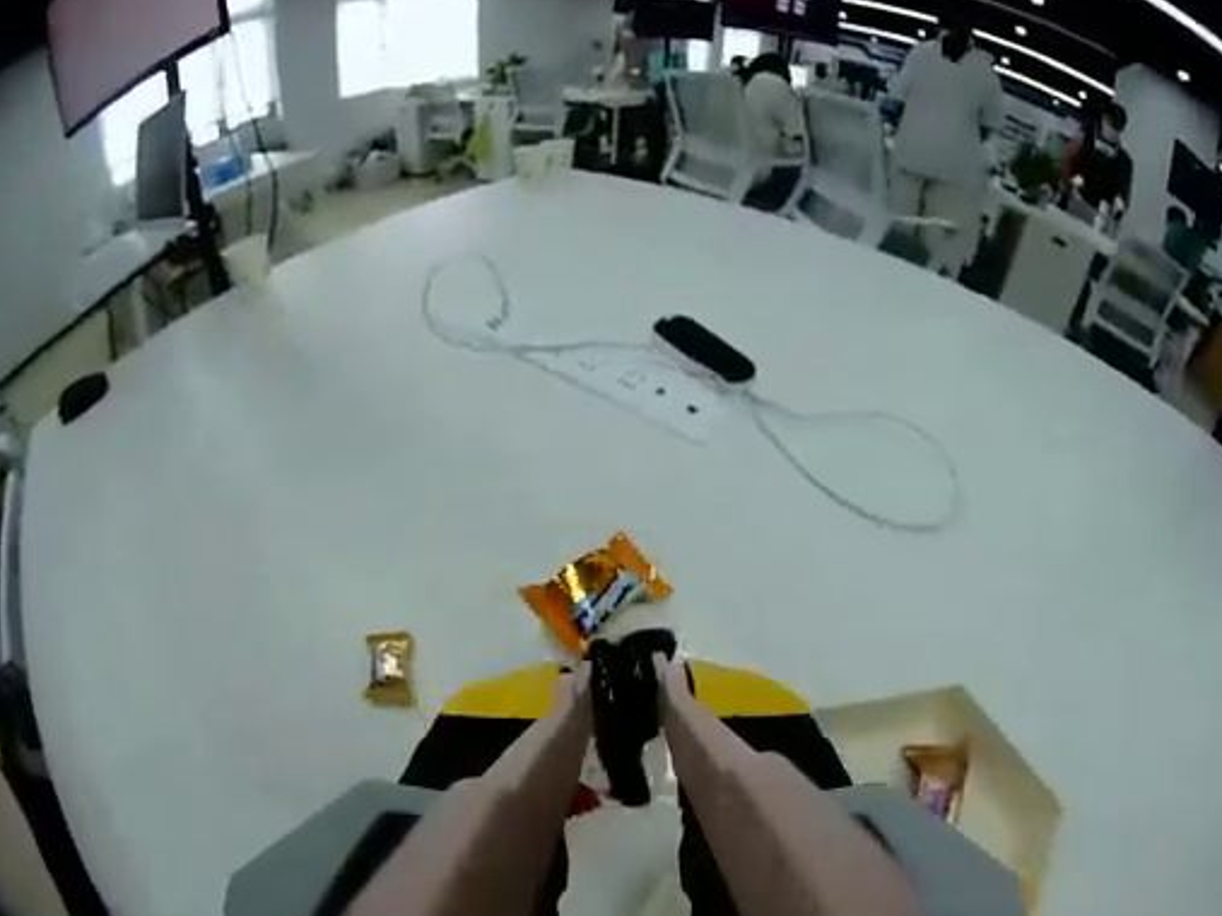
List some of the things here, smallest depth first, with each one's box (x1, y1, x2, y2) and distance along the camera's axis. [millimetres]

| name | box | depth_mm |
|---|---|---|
| orange candy wrapper | [521, 533, 672, 658] | 141 |
| brown wrapped candy | [901, 742, 969, 824] | 179 |
| brown wrapped candy | [366, 632, 415, 706] | 231 |
| white power strip | [528, 347, 725, 444] | 435 |
| white office chair | [783, 89, 947, 248] | 1458 |
| white office chair | [660, 72, 754, 202] | 1839 |
| white office chair | [509, 65, 569, 137] | 3098 |

